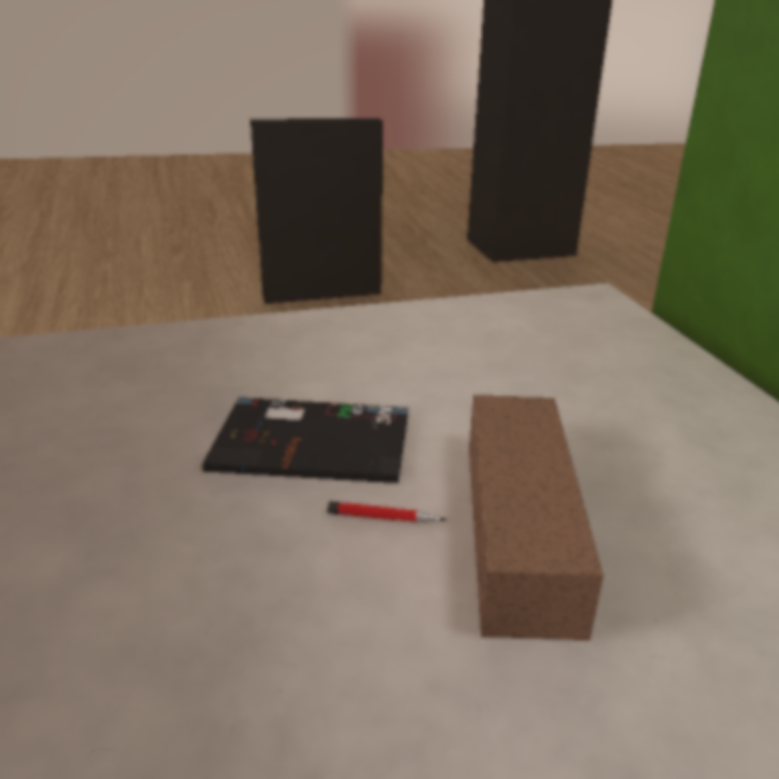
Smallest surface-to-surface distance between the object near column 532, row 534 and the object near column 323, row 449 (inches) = 2.6
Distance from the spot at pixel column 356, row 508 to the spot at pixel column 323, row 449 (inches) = 4.0
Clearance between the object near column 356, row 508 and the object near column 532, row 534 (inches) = 0.9
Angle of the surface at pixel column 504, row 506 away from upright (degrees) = 90
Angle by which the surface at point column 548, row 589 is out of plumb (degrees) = 0
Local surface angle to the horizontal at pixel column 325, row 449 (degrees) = 0
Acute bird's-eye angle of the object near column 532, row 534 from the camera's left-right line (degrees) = 87
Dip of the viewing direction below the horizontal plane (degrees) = 29
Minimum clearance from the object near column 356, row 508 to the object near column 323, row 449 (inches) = 1.7
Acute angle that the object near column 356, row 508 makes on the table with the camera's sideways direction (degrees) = 9
